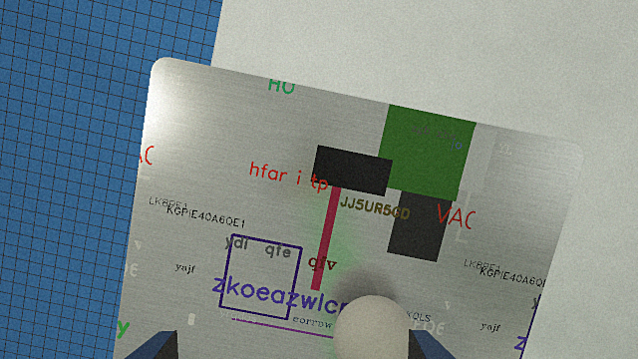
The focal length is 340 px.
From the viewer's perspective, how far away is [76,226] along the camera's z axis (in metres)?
1.20

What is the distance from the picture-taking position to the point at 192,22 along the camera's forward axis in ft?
3.65

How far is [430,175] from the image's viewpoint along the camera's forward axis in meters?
0.29

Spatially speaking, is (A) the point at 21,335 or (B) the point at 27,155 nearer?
(B) the point at 27,155

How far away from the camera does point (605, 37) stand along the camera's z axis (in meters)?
0.28

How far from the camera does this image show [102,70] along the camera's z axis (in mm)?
1131

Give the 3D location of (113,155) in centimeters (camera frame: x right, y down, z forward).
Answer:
(-70.5, -8.4, 117.0)

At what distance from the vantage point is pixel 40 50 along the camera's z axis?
44.18 inches

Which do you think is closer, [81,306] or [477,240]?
[477,240]

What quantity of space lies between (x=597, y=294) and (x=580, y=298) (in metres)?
0.01

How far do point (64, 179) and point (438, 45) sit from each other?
1335 millimetres

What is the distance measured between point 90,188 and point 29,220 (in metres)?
0.25

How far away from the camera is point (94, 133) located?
45.65 inches

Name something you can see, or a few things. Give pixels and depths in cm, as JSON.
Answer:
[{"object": "ball", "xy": [372, 329], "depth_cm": 25.0}]

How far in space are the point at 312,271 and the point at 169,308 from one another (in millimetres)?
133

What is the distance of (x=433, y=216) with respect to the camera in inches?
11.70

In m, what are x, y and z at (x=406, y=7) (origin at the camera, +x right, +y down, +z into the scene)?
(0.070, -0.138, 0.275)

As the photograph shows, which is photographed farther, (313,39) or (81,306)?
(81,306)
